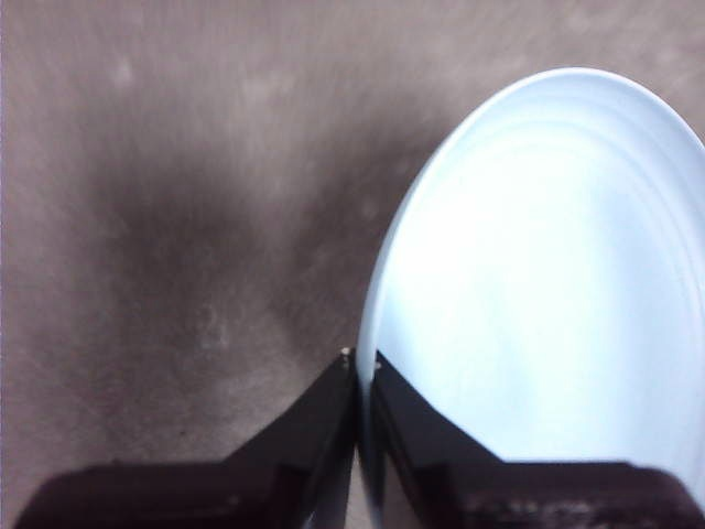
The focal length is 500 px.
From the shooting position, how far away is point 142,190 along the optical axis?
26.5cm

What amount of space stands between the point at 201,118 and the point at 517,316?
0.21 metres

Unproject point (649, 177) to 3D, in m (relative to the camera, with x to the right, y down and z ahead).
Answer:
(0.121, -0.037, 0.211)

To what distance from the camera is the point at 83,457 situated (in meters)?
0.22

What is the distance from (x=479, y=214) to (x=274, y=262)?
0.13 metres

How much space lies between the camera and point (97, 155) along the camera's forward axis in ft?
0.87

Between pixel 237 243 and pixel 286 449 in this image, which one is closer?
pixel 286 449

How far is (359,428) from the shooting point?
4.73 inches

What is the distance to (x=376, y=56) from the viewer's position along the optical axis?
33.3 cm

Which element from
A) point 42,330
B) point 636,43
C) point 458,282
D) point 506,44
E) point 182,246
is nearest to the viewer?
point 458,282

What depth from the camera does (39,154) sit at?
25.6 cm

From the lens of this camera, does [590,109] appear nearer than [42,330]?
Yes

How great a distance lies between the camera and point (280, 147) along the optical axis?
0.962 feet

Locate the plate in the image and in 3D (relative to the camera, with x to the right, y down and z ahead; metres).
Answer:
(540,287), at (0.070, 0.008, 0.195)

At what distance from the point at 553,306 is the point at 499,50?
0.790 feet

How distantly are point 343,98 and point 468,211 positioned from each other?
17.2cm

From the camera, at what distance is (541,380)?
192 millimetres

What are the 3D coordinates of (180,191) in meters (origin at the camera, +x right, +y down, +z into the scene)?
(-0.097, -0.040, 0.270)
